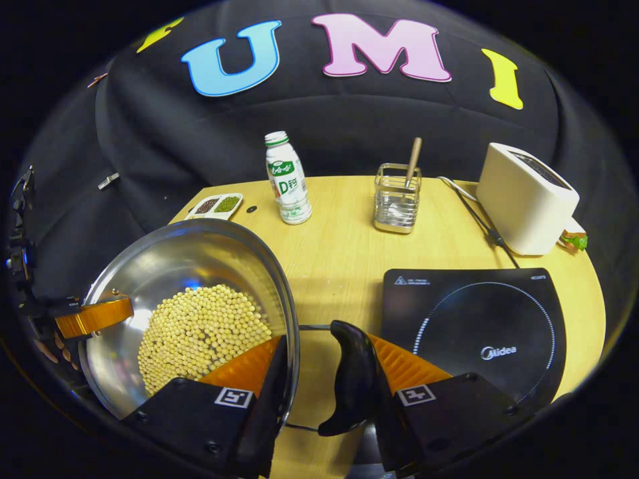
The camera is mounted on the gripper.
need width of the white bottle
Probably around 6.3 centimeters.
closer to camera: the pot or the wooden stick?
That's the pot.
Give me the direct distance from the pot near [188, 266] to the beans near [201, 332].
Straight line: 8.9 centimeters.
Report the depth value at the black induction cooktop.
Estimated at 17.6 centimeters.
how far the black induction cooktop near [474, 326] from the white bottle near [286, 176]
roughly 37.7 centimeters
